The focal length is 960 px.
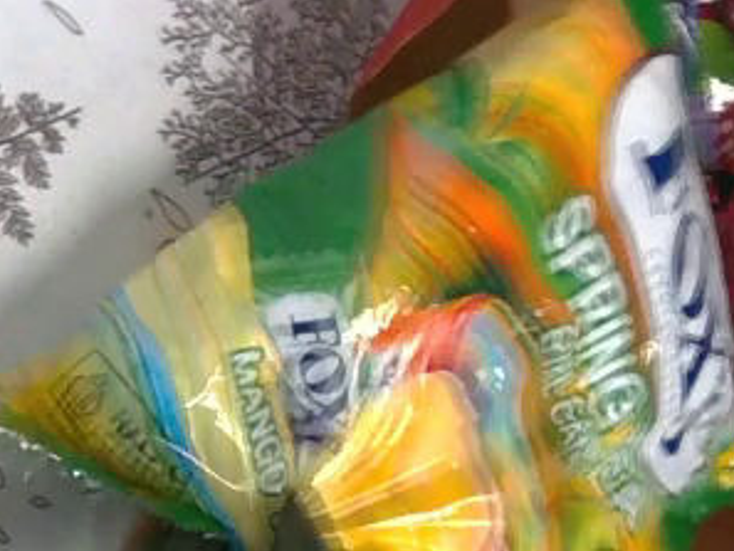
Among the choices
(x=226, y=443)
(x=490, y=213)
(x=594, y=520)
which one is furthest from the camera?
(x=594, y=520)

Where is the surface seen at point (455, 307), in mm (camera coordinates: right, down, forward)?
(13, 5, 151)

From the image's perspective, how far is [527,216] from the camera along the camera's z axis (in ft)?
0.522

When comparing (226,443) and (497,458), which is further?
(497,458)

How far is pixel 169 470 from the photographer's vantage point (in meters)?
0.126

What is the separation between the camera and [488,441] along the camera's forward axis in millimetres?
159

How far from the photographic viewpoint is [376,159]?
14.9 centimetres

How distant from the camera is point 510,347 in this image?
0.161 m

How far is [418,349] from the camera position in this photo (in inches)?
5.75

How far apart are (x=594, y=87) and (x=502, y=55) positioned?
0.017m

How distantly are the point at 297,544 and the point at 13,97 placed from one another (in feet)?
0.243

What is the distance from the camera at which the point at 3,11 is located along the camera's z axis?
0.439ft

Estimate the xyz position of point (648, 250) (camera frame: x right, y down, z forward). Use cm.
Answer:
(5.0, -0.4, 17.9)

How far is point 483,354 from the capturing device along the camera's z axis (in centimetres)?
15.7

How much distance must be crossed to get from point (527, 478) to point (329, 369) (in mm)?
51

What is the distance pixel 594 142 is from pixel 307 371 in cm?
6.6

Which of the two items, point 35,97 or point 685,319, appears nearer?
point 35,97

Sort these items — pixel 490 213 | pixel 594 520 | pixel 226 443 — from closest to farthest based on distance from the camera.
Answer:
pixel 226 443 → pixel 490 213 → pixel 594 520

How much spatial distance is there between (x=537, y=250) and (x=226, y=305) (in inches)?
2.22

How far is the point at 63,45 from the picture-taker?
141mm

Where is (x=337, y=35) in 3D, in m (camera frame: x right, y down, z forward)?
(-0.006, -0.044, 0.187)

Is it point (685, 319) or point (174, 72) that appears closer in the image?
point (174, 72)

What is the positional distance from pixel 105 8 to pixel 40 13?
0.46 inches
